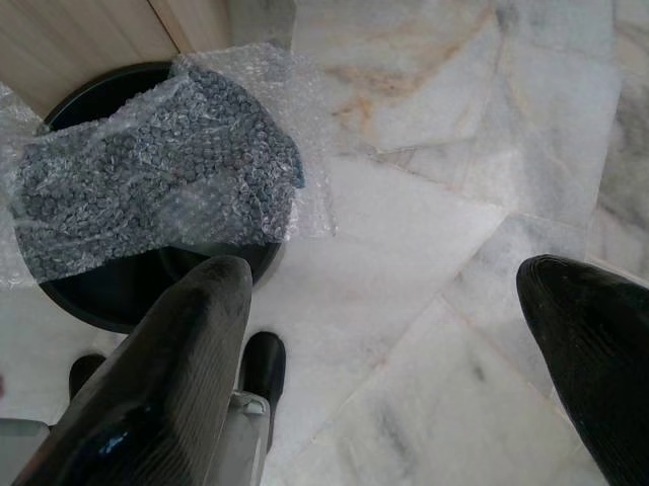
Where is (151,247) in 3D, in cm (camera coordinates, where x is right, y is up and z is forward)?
(-18.6, -0.8, 44.5)

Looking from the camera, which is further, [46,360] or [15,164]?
[46,360]

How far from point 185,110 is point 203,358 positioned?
40.6cm

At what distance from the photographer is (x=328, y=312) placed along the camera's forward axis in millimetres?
673

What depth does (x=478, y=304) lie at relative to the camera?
2.237 ft

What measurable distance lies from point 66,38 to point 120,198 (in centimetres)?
15.8

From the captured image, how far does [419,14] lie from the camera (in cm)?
75.5

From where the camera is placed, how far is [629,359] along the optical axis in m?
0.062

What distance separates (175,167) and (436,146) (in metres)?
0.467

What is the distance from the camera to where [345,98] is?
2.398 feet

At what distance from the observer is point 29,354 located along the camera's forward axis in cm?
67.4

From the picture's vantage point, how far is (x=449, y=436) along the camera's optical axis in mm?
655

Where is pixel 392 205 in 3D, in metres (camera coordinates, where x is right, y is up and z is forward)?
(0.117, 0.059, 0.703)

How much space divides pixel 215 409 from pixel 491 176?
723 millimetres

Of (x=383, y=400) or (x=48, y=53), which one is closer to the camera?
(x=48, y=53)

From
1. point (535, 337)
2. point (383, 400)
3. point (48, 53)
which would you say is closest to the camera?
point (535, 337)

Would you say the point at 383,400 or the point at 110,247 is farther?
the point at 383,400

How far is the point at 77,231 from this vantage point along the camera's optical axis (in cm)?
42.4

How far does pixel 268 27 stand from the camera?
0.748 metres

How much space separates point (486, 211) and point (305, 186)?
1.283 feet

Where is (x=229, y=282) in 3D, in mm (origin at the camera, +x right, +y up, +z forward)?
(-19, -9, 85)

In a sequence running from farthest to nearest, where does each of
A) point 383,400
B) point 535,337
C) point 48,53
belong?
1. point 383,400
2. point 48,53
3. point 535,337

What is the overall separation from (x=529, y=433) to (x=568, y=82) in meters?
0.612
